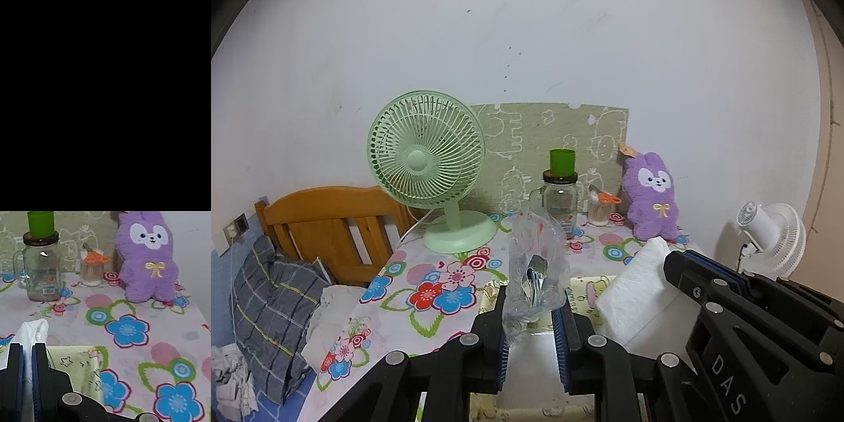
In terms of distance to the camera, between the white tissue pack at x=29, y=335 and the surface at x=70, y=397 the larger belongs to the white tissue pack at x=29, y=335.
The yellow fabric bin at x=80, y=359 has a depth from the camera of 28 centimeters.
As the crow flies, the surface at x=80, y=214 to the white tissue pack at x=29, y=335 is 48 centimeters.
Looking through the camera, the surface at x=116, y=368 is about 38 centimeters away.
